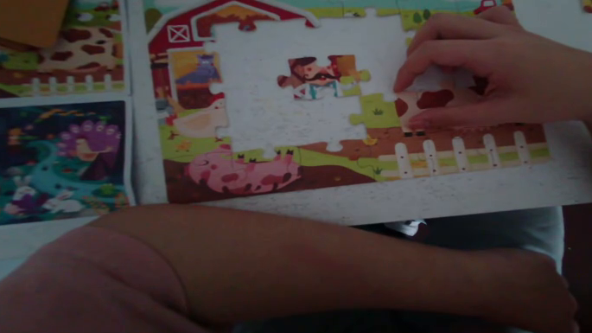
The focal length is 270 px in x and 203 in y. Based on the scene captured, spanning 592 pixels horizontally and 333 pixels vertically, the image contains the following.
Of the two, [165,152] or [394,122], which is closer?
[394,122]

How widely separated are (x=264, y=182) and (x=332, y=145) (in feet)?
0.213

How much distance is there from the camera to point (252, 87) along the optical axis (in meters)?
0.218

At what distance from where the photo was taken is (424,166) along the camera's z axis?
8.05 inches

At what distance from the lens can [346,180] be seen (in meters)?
0.215

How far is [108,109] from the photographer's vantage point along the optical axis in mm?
232

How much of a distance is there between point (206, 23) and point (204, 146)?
13.1 centimetres

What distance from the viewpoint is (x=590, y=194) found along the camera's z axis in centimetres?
19.1

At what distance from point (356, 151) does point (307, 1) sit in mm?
170

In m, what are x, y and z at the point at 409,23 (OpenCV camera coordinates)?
(0.095, -0.159, 0.192)

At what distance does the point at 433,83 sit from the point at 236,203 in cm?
20.6

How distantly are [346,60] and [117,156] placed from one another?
7.90 inches

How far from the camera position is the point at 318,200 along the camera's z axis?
0.220 meters

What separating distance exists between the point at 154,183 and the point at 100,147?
5.3 centimetres

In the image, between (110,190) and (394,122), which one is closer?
(394,122)

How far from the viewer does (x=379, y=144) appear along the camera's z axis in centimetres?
20.6

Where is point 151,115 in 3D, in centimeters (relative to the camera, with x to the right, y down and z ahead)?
(-10.9, -5.5, 22.9)

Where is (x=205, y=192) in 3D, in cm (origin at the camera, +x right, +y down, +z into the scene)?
(-6.6, 2.4, 22.9)

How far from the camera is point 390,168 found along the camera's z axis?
8.22 inches

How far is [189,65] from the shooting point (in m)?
0.219
